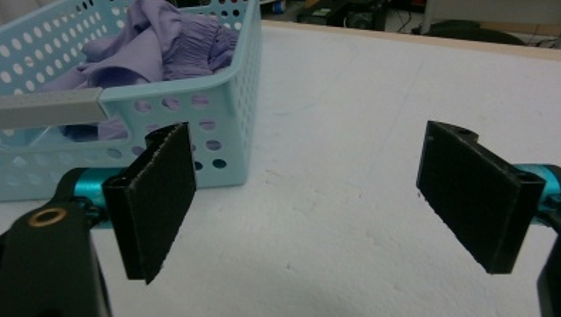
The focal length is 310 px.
distance camera to the spot at 470,44 ... 35.0 centimeters
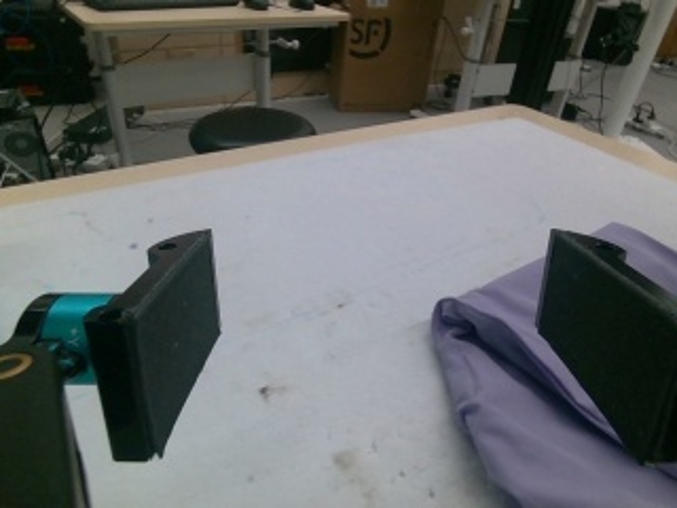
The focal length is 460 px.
distance camera to the spot at 248,420 ... 21.3 centimeters
